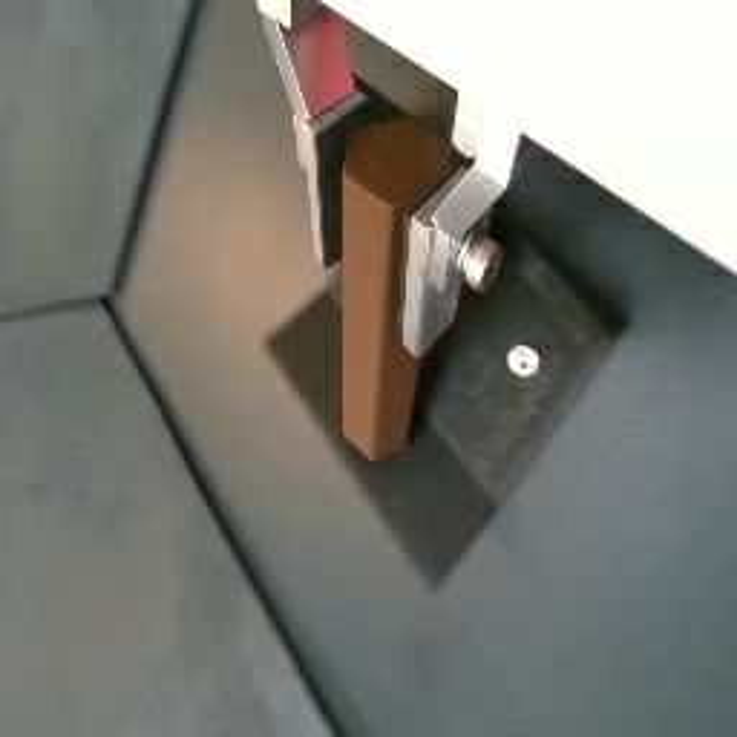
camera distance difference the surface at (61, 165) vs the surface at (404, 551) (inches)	5.0
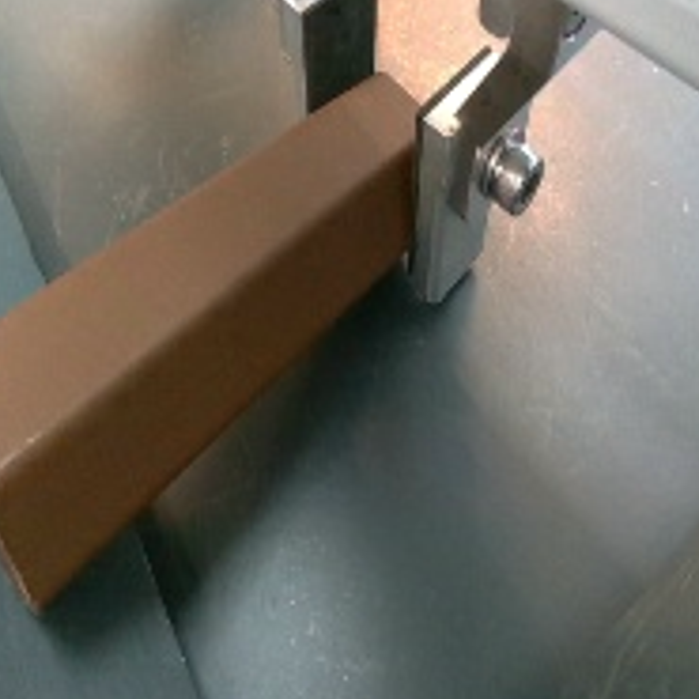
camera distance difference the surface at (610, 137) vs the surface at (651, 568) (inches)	1.7
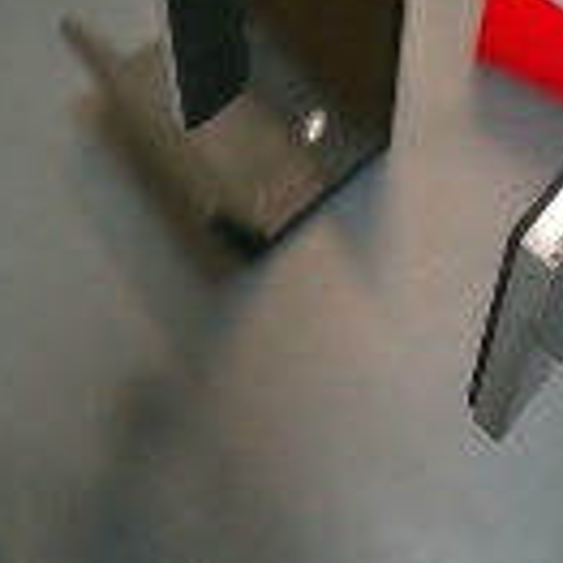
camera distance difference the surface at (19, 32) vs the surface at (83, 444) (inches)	4.7
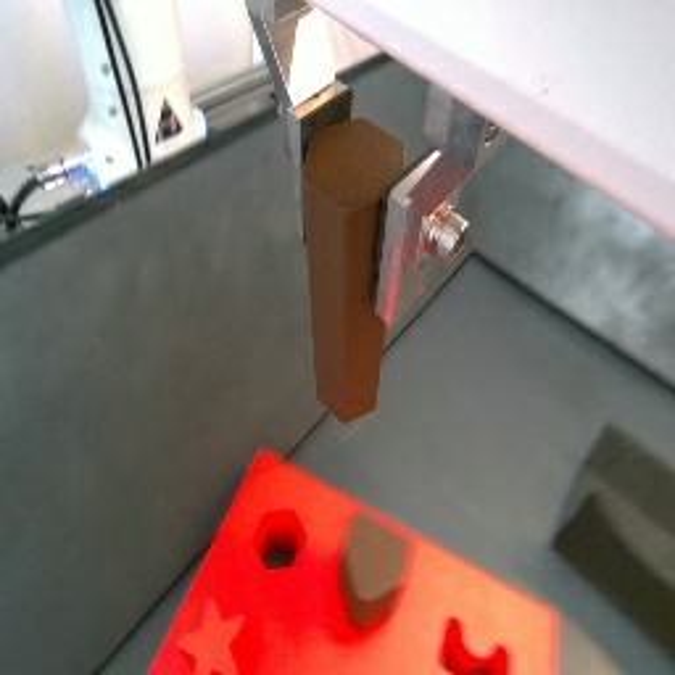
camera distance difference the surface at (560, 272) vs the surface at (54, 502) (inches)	9.0
